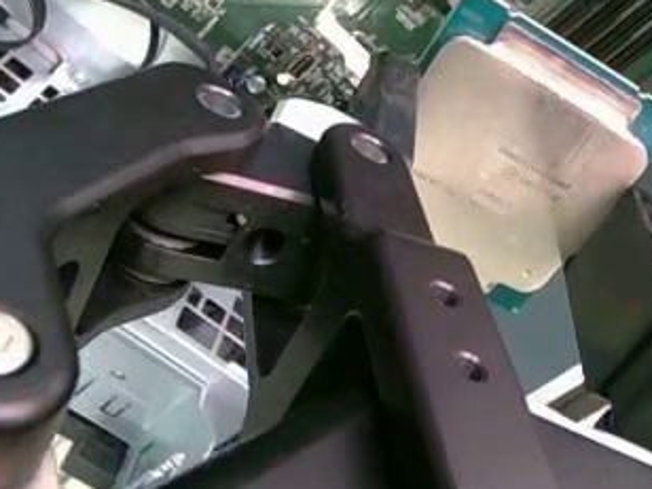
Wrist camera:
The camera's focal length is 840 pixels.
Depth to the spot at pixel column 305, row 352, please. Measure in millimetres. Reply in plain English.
Along the camera's viewing axis, the spot at pixel column 305, row 352 is 97 millimetres out.
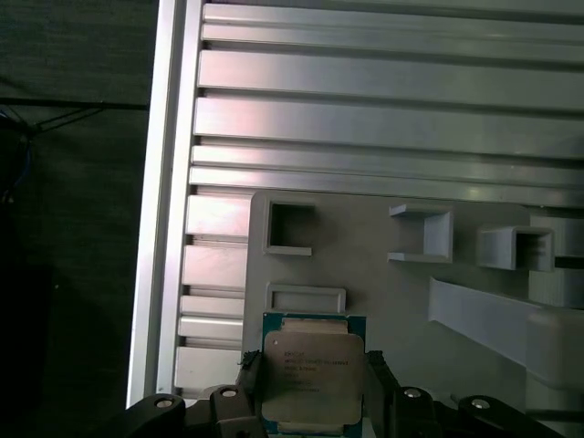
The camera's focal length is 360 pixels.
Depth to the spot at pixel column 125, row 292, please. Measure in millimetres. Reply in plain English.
Along the camera's viewing axis, the spot at pixel column 125, row 292 is 1121 millimetres out.
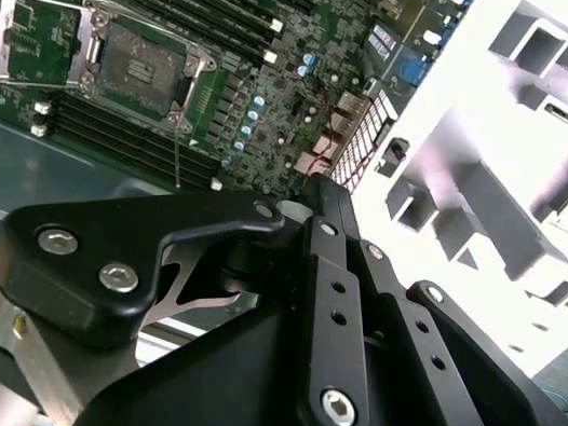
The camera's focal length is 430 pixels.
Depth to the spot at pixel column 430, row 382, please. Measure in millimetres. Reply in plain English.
Along the camera's viewing axis, the spot at pixel column 430, row 382 is 75 millimetres out.
